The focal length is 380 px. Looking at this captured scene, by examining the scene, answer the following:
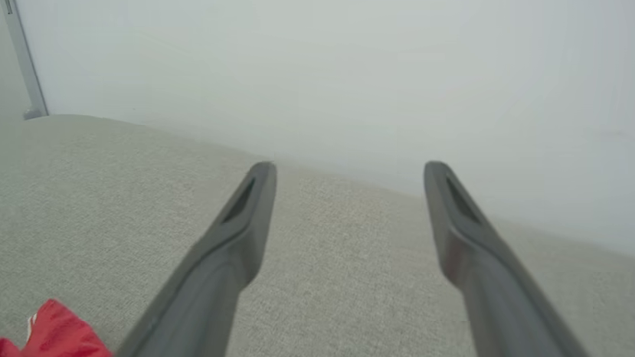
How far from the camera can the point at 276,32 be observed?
0.645 m

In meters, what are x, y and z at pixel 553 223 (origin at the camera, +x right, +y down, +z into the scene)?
(0.373, 0.071, 0.569)

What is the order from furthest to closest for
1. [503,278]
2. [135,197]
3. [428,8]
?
[428,8] > [135,197] > [503,278]

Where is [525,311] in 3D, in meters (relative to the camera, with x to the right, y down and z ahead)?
(0.036, 0.023, 0.063)

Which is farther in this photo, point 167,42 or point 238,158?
point 167,42

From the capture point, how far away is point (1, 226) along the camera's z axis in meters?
0.382

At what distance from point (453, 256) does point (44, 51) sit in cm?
119.5

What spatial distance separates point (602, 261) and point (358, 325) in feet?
0.895

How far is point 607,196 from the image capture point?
518 millimetres

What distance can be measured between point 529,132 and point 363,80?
270mm

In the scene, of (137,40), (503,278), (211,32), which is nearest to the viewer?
(503,278)

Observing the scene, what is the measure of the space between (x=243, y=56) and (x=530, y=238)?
22.02 inches

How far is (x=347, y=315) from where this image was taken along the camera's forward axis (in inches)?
11.51

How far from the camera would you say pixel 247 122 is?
2.473ft

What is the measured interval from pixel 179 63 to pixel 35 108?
56.8 centimetres

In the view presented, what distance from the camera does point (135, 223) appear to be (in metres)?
0.388

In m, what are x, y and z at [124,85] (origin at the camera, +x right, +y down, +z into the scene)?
(-0.446, -0.217, 0.880)

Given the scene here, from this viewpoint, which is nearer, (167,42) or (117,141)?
(117,141)

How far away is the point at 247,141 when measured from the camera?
77.1 centimetres

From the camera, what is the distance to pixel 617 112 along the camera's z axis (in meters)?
0.467

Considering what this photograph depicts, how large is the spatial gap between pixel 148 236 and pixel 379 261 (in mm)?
220

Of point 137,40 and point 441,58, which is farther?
point 137,40

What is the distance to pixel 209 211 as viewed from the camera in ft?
1.342
